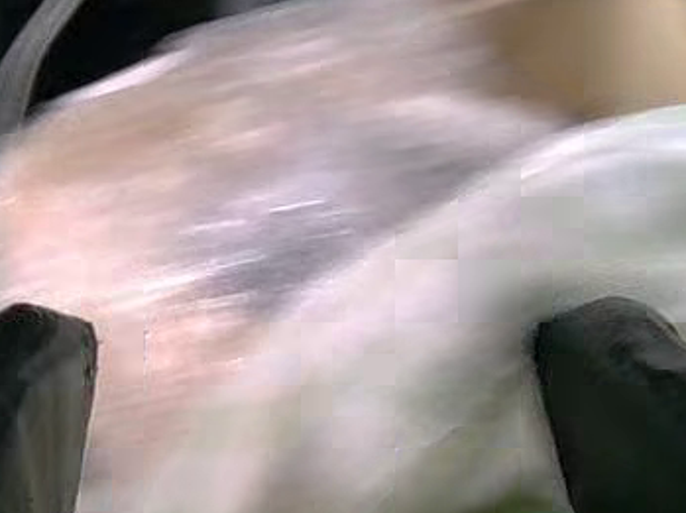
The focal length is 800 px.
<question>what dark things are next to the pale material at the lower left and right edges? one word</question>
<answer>Fingers</answer>
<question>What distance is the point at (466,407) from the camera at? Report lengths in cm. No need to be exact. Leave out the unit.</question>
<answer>9</answer>
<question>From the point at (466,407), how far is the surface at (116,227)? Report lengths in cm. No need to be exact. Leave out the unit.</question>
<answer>14</answer>
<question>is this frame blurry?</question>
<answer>Yes, most of the view is smeared and blurry.</answer>
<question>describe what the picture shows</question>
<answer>A blurry close-up of pale pinkish and whitish-green material between two dark gripper fingers, with a tan area at top right and a black area with a grey curved strip at top left.</answer>
